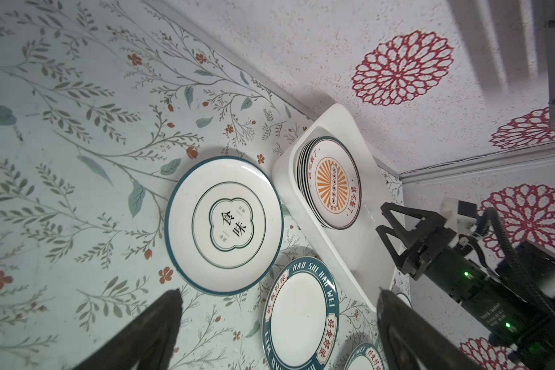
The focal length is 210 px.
- the teal-lettered plate at (301,315) depth (from camera): 35.7 centimetres
- Camera frame vertical offset sign from the gripper axis for the teal-lettered plate at (301,315): Down
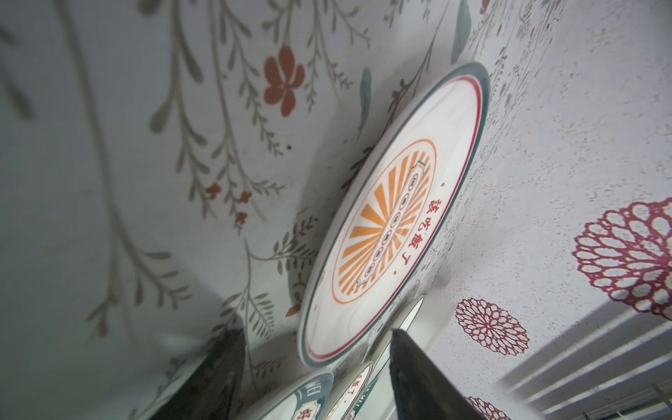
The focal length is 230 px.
- the thin-ringed plate at (404,190) depth (from camera): 13.5 centimetres
- Camera frame vertical offset sign from the gripper axis for the thin-ringed plate at (404,190): Up
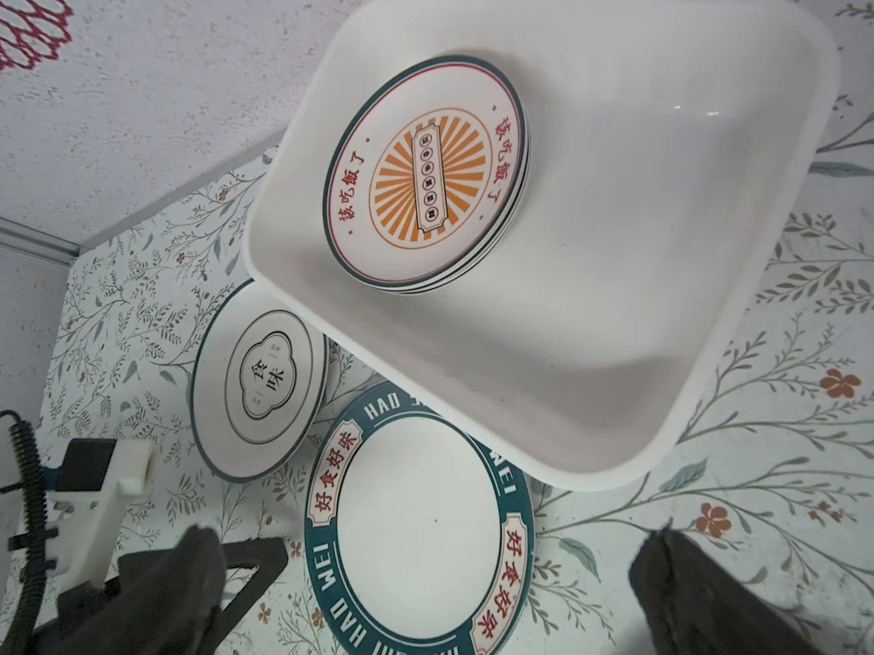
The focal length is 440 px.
- the teal-rimmed plate at (420,536) depth (from camera): 30.8 centimetres
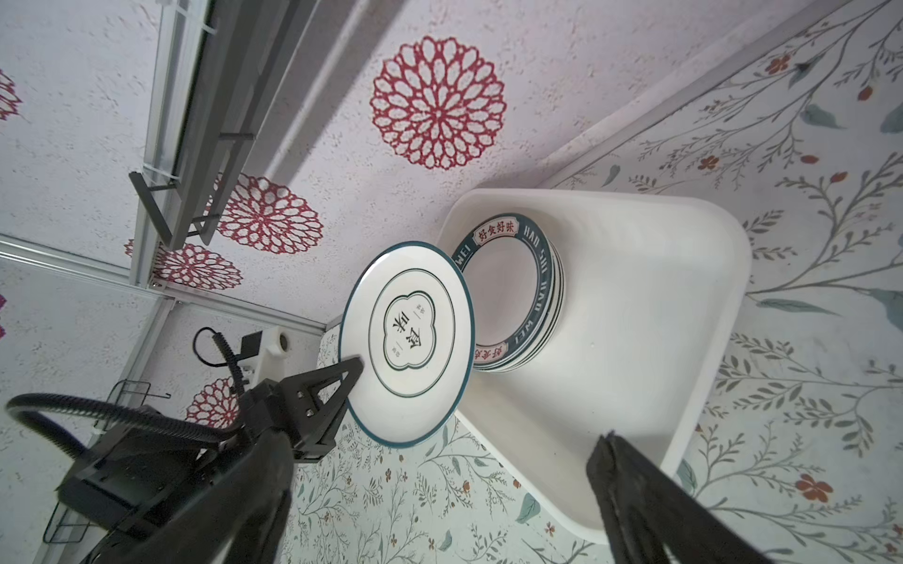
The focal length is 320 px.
- the top plate at (409,310) depth (from camera): 33.2 centimetres
